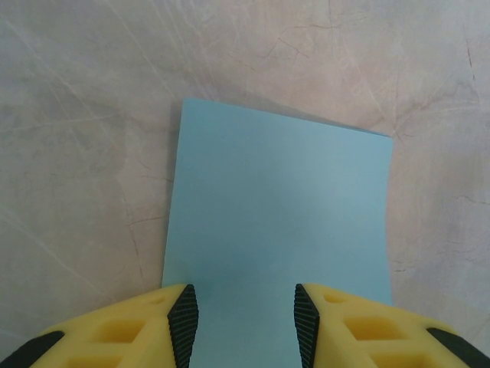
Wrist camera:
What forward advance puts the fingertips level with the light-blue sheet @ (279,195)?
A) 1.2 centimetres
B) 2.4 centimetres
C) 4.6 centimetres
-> B
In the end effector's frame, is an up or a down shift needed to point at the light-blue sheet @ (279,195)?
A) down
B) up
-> B
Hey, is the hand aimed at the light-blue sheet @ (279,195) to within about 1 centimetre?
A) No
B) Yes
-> A
